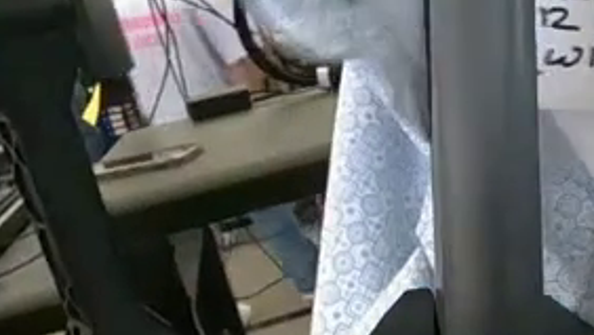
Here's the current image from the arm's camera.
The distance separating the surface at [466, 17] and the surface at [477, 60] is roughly 0.5 centimeters.
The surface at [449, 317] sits 7.9 centimeters from the camera.
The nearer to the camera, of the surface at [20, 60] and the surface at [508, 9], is the surface at [508, 9].
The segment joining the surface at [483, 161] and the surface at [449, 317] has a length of 1.9 centimeters.
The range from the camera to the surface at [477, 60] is 7.6 centimeters.
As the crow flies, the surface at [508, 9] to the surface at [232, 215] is 76.0 centimeters.
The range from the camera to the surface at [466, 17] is 7.6 centimeters.
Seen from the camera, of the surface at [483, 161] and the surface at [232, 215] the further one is the surface at [232, 215].
